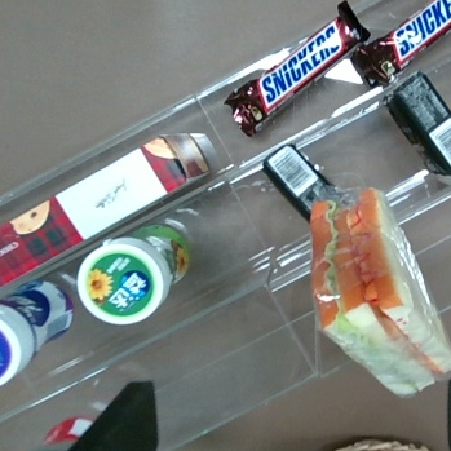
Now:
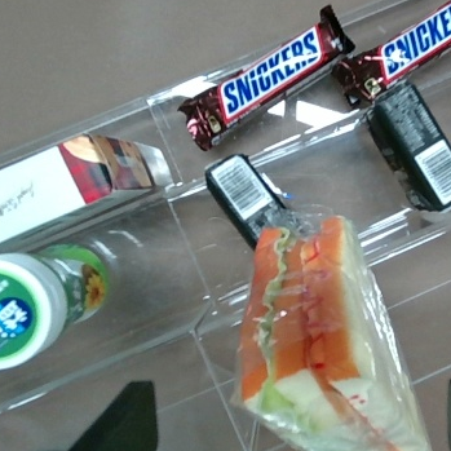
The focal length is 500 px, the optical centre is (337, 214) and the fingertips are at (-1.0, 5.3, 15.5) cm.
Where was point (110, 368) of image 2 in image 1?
[206, 318]
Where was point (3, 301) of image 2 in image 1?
[127, 274]
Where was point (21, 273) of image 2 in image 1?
[137, 252]
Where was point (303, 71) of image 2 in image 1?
[327, 61]
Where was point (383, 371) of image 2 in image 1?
[417, 302]
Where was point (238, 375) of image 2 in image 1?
[315, 311]
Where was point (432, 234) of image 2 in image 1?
[448, 194]
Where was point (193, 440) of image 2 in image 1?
[272, 366]
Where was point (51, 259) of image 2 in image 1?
[148, 238]
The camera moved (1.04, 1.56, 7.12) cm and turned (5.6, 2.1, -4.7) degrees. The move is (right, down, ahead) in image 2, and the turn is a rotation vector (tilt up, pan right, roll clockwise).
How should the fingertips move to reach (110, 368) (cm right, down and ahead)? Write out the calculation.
Same point in image 1: (206, 318)
Lens distortion: small
Without the rotation = (206, 318) rotated by (-5.6, -2.1, 4.7) degrees = (172, 359)
Disparity in x = 172 - 110 = 62 px
Pixels from centre = 172 - 337 = -165 px
Depth = (focal length * move right - pixels from centre * move ahead) / disparity = (500 * 1.04 - (-165) * 7.12) / 62 = (520 - (-1174.8)) / 62 = 1694.8 / 62 = 27.3 cm
Right of the camera ≈ -12.5 cm
Down from the camera ≈ 8.6 cm
From the fingertips = (right, down, depth) - fingertips = (-12.5, 8.6, 27.3) - (-1.0, 5.3, 15.5) = (-11.5, 3.3, 11.8) cm
Would closing now pinch that exact spot? no
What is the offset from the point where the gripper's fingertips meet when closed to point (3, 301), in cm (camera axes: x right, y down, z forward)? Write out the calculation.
Same point in image 1: (127, 274)
Lens distortion: small
Without the rotation = (127, 274) rotated by (-5.6, -2.1, 4.7) degrees = (95, 307)
Disparity in x = 95 - 3 = 92 px
Pixels from centre = 95 - 337 = -242 px
Depth = (focal length * move right - pixels from centre * move ahead) / disparity = (500 * 1.04 - (-242) * 7.12) / 92 = (520 - (-1723.04)) / 92 = 2243.04 / 92 = 24.4 cm
Right of the camera ≈ -16.6 cm
Down from the camera ≈ 4.3 cm
From the fingertips = (right, down, depth) - fingertips = (-16.6, 4.3, 24.4) - (-1.0, 5.3, 15.5) = (-15.6, -1.0, 8.9) cm
Would closing now pinch that exact spot? no
